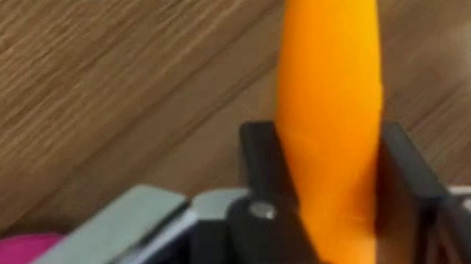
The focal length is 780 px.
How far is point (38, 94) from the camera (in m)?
0.34
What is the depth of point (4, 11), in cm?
32.5
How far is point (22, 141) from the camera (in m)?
0.34
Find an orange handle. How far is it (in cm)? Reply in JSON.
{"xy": [329, 85], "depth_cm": 16.0}
